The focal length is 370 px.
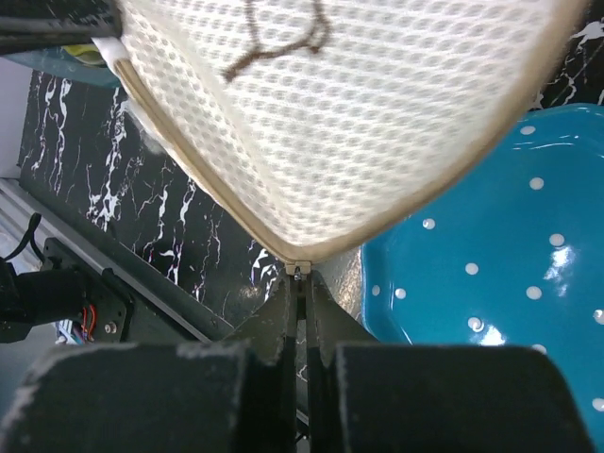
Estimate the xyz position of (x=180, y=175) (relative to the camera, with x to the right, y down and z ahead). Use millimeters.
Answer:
(-127, -56, 375)

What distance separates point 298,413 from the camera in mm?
99

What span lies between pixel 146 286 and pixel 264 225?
0.332 m

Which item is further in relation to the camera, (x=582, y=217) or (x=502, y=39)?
(x=582, y=217)

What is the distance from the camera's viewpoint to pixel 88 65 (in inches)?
12.21

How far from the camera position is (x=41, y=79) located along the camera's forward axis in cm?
52.2

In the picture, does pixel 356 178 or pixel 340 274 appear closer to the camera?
pixel 356 178

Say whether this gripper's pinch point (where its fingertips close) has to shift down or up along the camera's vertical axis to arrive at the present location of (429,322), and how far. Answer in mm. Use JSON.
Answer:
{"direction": "down", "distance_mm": 41}

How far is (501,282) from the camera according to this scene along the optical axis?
0.218 meters

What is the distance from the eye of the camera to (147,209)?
403mm

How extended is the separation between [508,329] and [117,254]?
41.2 cm

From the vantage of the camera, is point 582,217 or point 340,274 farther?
point 340,274

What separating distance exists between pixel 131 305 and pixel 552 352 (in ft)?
1.309

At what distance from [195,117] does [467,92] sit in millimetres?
91

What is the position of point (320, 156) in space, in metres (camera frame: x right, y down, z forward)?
(0.005, -0.024, 0.120)

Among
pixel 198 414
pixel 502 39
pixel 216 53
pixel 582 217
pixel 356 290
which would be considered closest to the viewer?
pixel 198 414

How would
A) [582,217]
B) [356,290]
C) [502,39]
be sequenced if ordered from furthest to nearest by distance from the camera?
1. [356,290]
2. [582,217]
3. [502,39]

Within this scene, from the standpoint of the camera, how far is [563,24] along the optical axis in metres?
0.102

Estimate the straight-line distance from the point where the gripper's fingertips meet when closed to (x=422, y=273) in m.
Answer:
0.122

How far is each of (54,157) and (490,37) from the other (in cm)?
57.3

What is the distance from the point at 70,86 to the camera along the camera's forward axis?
0.482 metres

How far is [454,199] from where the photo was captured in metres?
0.230

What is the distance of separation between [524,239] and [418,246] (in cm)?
6.1

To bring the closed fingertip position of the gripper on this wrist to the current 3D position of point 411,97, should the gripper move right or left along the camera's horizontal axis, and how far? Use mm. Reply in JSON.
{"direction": "right", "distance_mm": 34}

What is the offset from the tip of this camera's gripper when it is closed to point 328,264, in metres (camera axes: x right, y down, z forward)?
(0.020, 0.007, 0.141)

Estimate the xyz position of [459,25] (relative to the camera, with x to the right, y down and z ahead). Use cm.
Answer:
(4.4, -6.0, 10.6)

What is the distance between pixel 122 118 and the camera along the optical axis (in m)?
0.424
